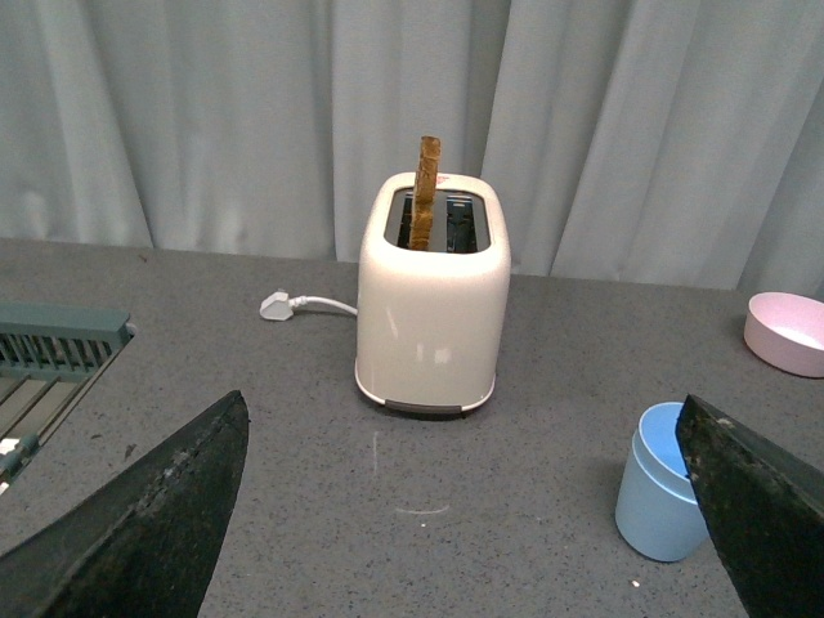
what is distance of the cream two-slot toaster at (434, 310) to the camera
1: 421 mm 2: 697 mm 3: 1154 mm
1: 421 mm
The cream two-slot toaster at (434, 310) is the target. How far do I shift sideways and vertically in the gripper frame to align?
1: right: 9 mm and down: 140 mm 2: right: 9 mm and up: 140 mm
1: right: 9 mm and down: 140 mm
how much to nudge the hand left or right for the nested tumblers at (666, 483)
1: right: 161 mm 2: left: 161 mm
1: right: 161 mm
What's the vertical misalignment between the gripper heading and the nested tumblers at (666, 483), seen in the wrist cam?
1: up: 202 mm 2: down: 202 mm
2: down: 202 mm
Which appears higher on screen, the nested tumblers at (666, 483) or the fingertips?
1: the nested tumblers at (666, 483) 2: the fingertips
2: the fingertips
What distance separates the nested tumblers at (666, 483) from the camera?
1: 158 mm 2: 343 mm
2: 343 mm
